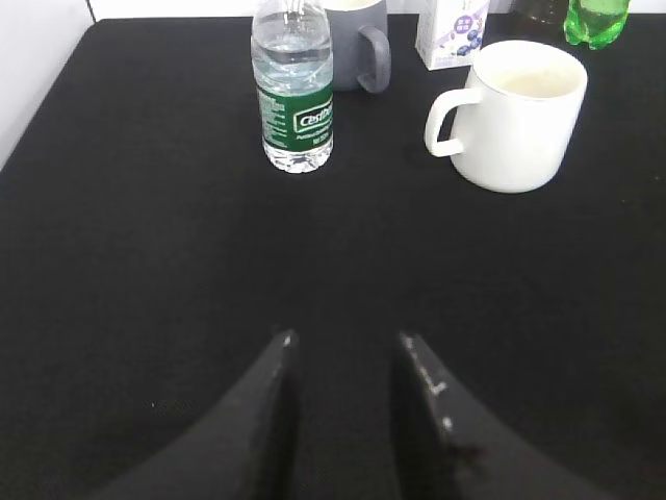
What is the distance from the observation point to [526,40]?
0.565 metres

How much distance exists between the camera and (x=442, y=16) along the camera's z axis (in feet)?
1.618

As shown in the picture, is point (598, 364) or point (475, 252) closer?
point (598, 364)

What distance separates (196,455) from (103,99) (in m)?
0.493

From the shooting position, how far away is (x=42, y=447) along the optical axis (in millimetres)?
276

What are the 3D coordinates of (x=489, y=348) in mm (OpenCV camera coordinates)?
(96, 71, 316)

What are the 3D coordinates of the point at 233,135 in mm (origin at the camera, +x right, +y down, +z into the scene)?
(-89, -86, 456)

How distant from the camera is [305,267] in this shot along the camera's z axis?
1.170 feet

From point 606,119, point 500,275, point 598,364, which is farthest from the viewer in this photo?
point 606,119

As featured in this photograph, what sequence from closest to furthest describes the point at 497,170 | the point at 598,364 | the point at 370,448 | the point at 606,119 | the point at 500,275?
the point at 370,448, the point at 598,364, the point at 500,275, the point at 497,170, the point at 606,119

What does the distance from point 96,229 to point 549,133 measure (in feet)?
1.114

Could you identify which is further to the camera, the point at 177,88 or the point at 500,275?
the point at 177,88

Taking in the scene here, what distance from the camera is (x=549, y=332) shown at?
32.3 centimetres

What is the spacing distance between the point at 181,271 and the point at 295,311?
86 millimetres

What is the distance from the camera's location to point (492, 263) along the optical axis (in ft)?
1.181

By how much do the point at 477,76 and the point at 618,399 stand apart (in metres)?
0.234

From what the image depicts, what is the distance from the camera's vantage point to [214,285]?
1.134 feet

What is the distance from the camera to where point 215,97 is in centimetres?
49.5

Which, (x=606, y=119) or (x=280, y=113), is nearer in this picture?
(x=280, y=113)

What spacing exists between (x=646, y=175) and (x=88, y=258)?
1.431 ft

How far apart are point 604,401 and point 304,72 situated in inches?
11.07

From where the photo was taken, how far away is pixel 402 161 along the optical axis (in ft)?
1.422

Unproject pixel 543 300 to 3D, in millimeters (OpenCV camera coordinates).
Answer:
(139, 45, 339)
